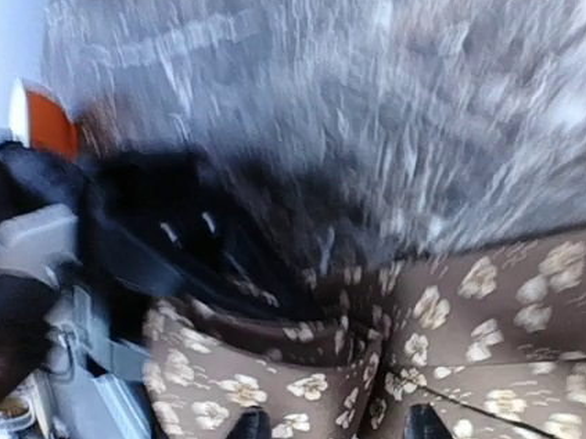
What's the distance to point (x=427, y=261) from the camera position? 0.14 m
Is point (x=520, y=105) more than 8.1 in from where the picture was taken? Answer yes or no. no
